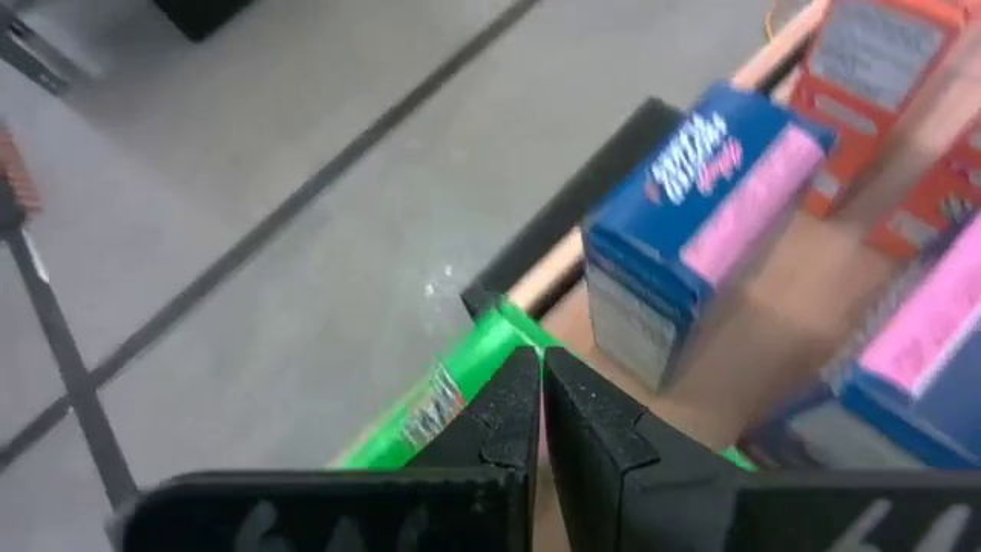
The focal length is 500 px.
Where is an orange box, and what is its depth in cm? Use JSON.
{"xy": [883, 40], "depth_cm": 17.0}
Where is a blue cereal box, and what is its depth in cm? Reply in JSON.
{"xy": [676, 227], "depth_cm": 13.7}
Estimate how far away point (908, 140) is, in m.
0.263
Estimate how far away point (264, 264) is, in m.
1.434
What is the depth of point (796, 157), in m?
0.140
